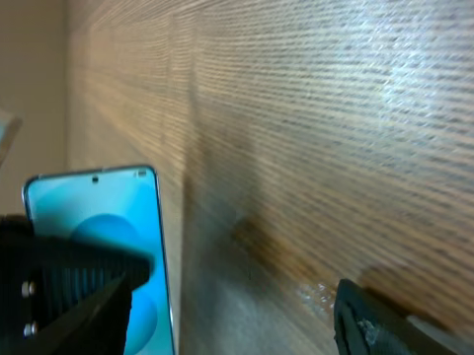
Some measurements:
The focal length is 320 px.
- Going 2.8 centimetres along the direction the fingers point: short of the phone at <94, 206> still?
- Yes
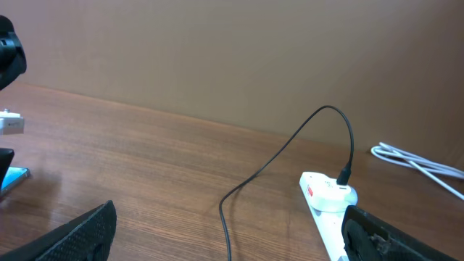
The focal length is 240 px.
- Going 10 centimetres along the direction the fingers point: short of the phone at <17, 173> still?
- Yes
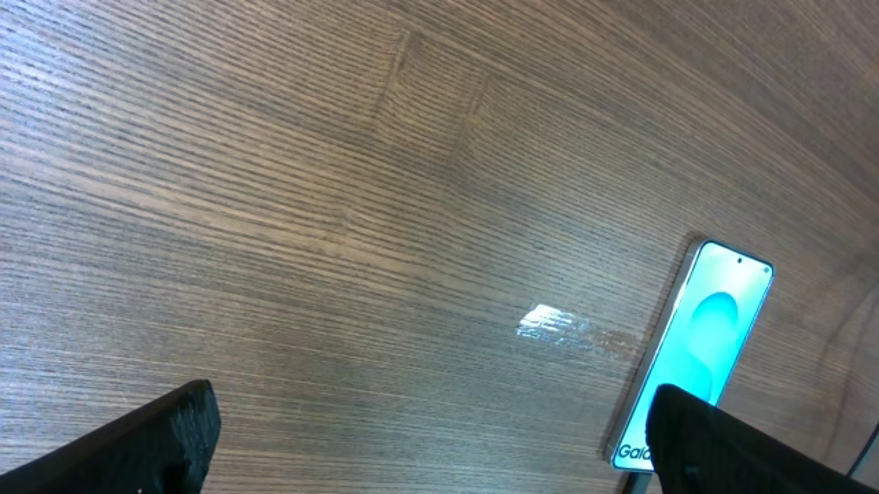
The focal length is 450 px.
- Going 6.5 centimetres along the direction the fingers point: short of the phone at <724, 279> still?
- Yes
